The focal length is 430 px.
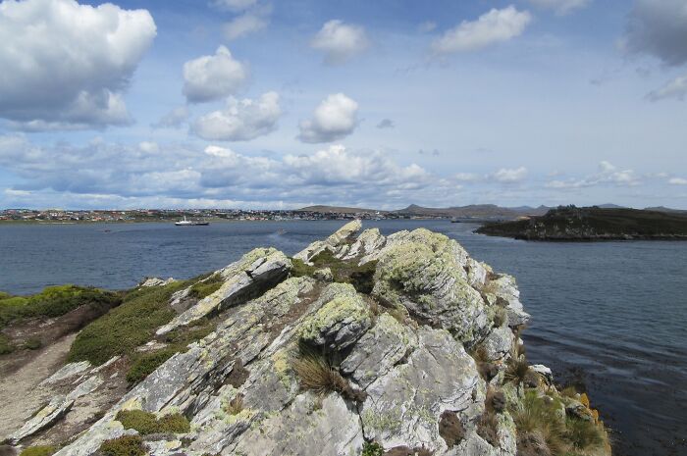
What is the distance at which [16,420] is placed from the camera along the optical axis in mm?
16344

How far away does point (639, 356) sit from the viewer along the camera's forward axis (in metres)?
36.8

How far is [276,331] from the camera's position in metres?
19.4

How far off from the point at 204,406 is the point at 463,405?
9.86 metres

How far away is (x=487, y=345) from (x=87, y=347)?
19661 mm

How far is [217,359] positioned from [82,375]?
22.2ft

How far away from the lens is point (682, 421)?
2642 cm

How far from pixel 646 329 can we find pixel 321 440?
142 feet

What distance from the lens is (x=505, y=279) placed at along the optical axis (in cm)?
3105

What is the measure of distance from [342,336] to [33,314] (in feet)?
79.0

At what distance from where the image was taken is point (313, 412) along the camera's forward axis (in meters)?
15.2

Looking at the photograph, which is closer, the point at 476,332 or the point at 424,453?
the point at 424,453

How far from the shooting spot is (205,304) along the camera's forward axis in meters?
22.4

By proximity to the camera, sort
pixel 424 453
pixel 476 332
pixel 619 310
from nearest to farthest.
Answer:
pixel 424 453, pixel 476 332, pixel 619 310

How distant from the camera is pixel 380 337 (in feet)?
55.2

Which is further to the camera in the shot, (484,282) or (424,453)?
(484,282)

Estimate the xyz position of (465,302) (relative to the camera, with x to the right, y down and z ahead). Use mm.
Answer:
(5879, 3589, 20922)

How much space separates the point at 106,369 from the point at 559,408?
21.7 m

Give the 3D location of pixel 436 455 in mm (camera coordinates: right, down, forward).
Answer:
(3239, 7952, 15188)

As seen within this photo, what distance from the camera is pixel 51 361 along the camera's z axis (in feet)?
73.2

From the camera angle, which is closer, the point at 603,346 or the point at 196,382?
the point at 196,382

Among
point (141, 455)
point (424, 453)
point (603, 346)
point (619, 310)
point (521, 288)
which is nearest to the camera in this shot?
point (141, 455)

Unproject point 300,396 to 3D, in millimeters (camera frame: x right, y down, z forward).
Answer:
(-1521, 6014, 15492)
